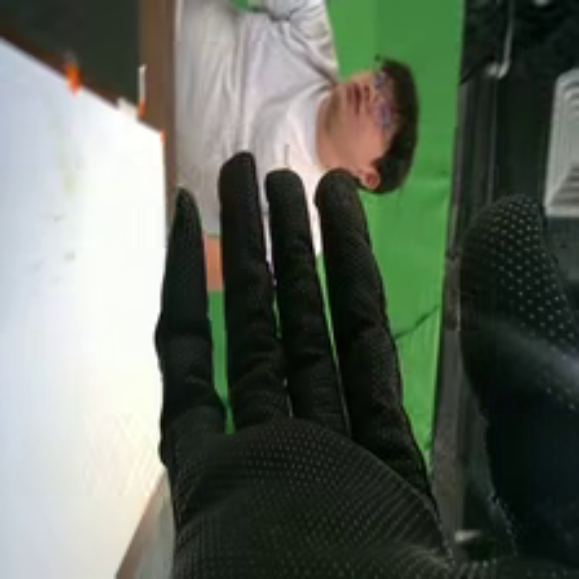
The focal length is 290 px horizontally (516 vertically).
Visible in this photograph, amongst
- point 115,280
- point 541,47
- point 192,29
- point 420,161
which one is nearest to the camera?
point 115,280

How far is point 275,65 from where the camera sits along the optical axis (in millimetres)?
765

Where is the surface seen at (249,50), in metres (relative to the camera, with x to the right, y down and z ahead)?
(-0.110, -0.344, 0.750)

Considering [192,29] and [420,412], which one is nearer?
[192,29]

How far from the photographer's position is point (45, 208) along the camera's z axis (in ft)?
0.722

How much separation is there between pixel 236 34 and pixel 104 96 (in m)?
0.524

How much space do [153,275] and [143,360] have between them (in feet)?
0.227

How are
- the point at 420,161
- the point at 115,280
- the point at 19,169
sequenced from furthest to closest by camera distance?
the point at 420,161, the point at 115,280, the point at 19,169

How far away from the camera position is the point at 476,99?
2.364 m

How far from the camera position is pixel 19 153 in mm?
199

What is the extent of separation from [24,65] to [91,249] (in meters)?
0.098

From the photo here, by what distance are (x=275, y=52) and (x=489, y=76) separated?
7.300ft

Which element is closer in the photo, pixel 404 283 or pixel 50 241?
pixel 50 241

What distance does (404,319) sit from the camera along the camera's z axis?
1.423m

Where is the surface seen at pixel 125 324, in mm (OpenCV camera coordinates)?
(-193, 24, 336)

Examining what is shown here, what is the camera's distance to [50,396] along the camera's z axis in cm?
22.9

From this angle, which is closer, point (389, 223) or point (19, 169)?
point (19, 169)

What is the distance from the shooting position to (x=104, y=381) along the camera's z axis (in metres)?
0.300

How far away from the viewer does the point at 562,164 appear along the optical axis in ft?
5.452

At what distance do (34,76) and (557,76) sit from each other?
2.440 meters

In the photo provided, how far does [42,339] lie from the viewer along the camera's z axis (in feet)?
0.726

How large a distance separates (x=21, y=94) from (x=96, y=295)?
115 mm

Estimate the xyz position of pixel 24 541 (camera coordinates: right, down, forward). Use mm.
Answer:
(-194, 103, 210)
